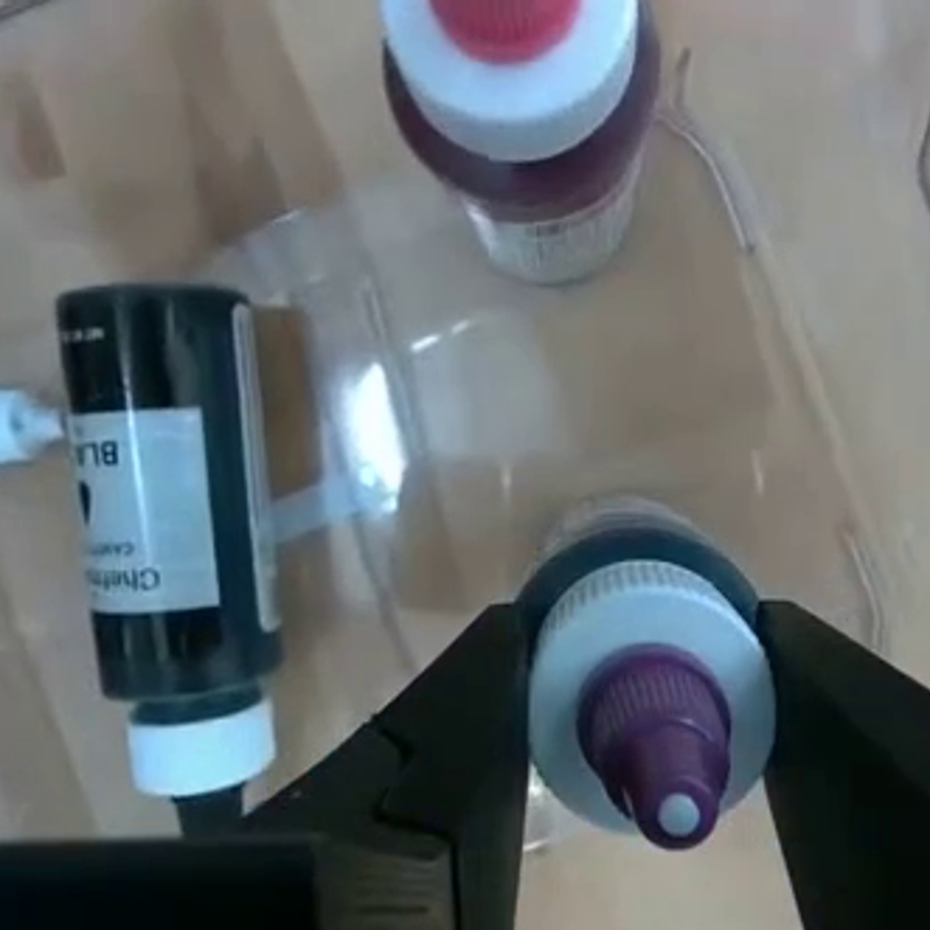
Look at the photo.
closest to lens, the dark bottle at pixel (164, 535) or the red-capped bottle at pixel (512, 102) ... red-capped bottle
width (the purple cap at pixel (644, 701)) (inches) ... 0.6
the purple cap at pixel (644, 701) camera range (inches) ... 3.5
